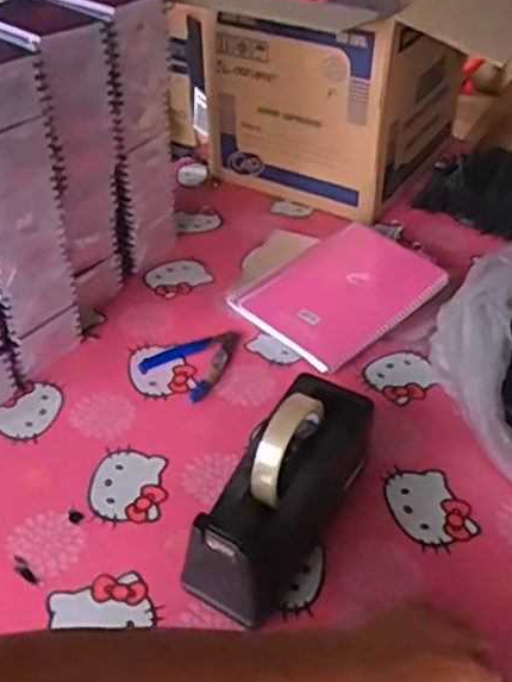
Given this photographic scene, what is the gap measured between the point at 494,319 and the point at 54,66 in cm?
53.2

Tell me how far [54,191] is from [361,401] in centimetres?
37.4

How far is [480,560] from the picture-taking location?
26.87 inches

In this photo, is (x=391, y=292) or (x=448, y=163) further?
(x=448, y=163)

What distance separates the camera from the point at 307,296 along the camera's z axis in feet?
3.041

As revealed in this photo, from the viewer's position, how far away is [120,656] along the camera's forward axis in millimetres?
416

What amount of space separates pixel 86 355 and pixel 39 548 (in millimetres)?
265

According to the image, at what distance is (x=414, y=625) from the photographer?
0.527 meters

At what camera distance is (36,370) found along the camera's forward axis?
85.2cm

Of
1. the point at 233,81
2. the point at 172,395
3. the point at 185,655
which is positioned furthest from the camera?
the point at 233,81

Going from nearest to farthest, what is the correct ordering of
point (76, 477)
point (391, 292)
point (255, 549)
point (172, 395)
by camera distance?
point (255, 549), point (76, 477), point (172, 395), point (391, 292)

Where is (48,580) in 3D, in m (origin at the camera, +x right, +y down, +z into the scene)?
(-0.177, 0.204, 0.662)

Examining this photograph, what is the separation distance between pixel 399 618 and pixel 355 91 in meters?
0.700

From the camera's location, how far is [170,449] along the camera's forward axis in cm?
77.0

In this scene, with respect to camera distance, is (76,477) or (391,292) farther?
(391,292)

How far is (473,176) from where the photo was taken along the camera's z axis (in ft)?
3.660

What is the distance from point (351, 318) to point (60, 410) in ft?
1.146

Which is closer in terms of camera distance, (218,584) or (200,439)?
(218,584)

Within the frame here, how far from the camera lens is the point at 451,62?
116.5 centimetres

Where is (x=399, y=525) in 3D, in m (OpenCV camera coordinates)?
(0.132, 0.169, 0.708)

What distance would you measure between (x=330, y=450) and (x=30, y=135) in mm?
404

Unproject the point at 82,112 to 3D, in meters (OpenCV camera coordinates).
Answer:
(-0.188, -0.247, 0.806)

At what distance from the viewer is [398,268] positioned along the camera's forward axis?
0.958m
